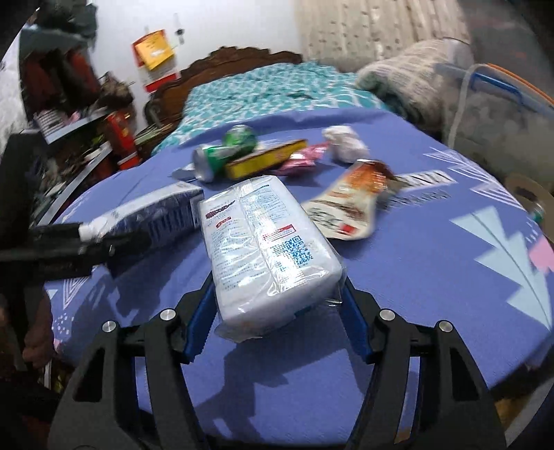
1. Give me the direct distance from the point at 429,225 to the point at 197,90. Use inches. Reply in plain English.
The actual distance between the point at 429,225 and the point at 197,90 is close to 88.3 inches.
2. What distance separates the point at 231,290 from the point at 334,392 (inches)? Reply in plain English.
The point at 231,290 and the point at 334,392 are 3.4 inches apart.
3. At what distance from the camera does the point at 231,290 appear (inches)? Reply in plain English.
The range from the camera to the point at 231,290 is 3.8 inches.
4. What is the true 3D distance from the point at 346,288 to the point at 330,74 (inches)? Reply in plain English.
The actual distance between the point at 346,288 and the point at 330,74 is close to 79.4 inches.
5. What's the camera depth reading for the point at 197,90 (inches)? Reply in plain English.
The point at 197,90 appears at a camera distance of 67.8 inches.
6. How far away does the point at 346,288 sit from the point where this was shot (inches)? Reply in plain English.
In this image, the depth of the point at 346,288 is roughly 3.7 inches.
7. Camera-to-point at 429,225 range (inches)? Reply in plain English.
The point at 429,225 is at a depth of 6.7 inches.
